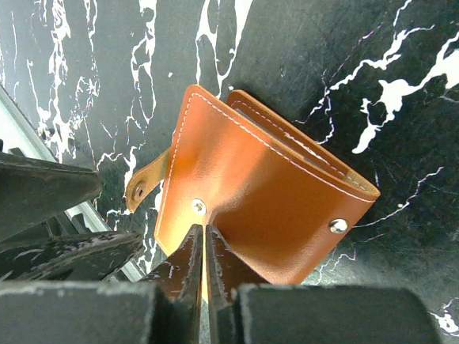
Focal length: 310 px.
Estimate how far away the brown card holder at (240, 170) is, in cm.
13.4
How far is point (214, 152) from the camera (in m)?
0.128
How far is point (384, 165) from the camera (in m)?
0.103
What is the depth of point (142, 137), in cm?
18.9
